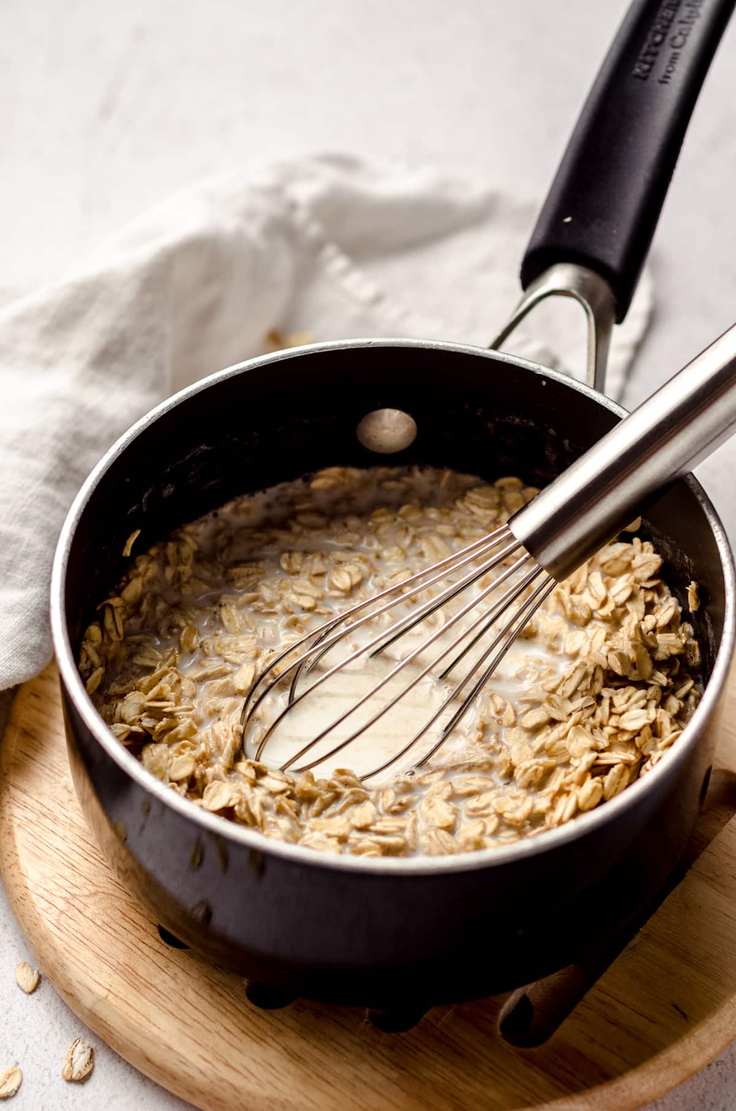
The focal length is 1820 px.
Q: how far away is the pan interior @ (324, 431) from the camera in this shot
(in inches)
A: 19.5
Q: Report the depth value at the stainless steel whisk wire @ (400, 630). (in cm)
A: 44.3
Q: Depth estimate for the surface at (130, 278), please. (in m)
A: 0.511
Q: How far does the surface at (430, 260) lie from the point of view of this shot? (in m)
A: 0.590
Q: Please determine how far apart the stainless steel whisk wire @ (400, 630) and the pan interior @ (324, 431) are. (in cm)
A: 7.6
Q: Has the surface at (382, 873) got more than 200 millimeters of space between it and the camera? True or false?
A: true
